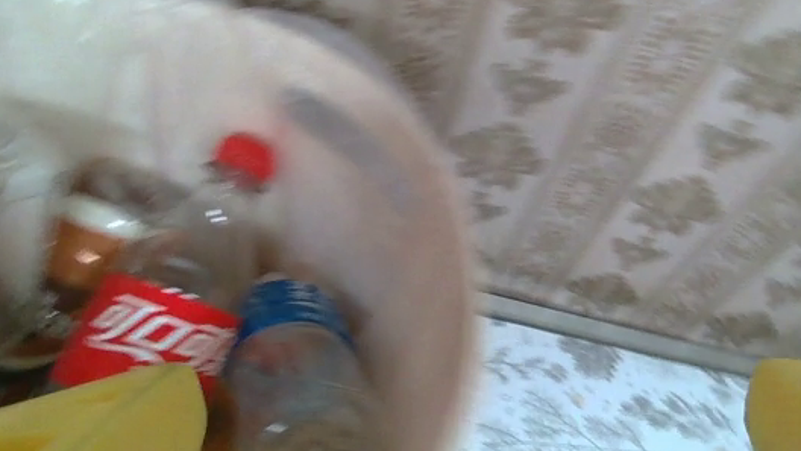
(1) Suppose the planner flips the frame vertically. Which side, right or left, holds the red label at <141, 331>?
Solution: left
(2) After a vertical cut through the gripper's center, which piece, left or right, should I keep to hold on to the blue label at <295, 304>?
Solution: left
